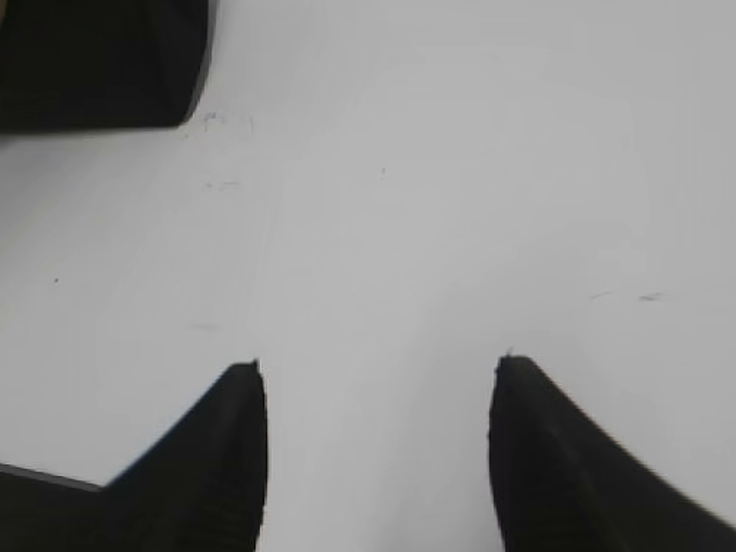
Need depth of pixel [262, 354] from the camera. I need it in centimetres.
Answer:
35.9cm from the camera.
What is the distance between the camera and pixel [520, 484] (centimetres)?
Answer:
10.2cm from the camera.
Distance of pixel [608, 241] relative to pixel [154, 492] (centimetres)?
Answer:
Estimated: 34.6cm.
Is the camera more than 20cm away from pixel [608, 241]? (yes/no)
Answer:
Yes
